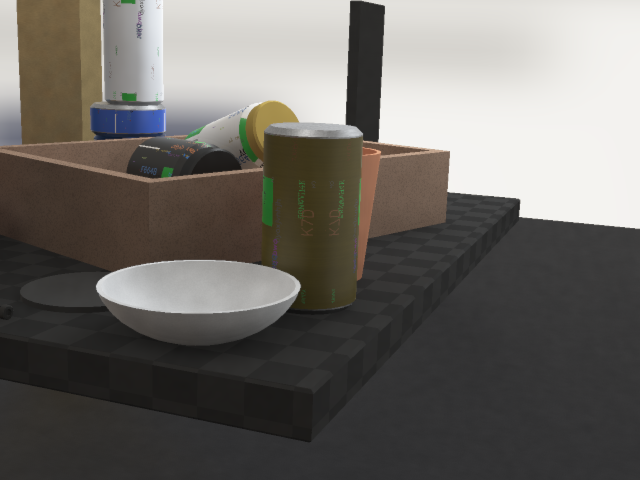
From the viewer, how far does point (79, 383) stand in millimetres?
501

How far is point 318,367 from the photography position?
478mm

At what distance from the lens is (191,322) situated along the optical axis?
471 mm

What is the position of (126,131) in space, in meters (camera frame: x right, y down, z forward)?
(-0.215, -0.120, 0.961)

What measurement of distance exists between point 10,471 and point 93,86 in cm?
100.9

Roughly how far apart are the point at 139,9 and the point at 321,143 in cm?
48.5

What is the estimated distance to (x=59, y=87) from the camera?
227.9 centimetres

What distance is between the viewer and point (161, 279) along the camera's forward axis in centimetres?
57.0

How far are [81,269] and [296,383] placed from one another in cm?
28.0

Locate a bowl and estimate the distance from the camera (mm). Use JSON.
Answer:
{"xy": [198, 295], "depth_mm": 573}

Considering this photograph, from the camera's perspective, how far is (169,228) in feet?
2.098

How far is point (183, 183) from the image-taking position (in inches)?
25.27

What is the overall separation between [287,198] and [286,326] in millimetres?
82

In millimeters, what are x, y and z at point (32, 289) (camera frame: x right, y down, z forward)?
(-198, 34, 596)

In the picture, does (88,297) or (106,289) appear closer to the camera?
(106,289)

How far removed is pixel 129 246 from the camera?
0.646 metres

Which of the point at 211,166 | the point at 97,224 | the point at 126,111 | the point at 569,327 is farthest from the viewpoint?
the point at 569,327

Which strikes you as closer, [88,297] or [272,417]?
[272,417]
